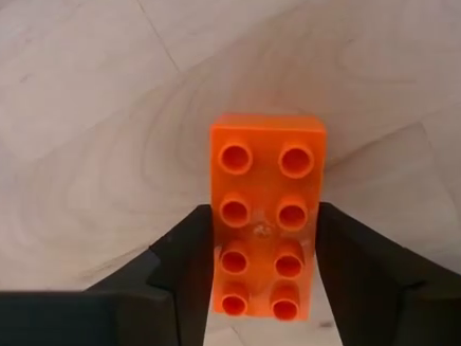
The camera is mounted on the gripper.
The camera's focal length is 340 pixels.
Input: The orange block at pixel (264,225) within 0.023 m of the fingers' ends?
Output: yes
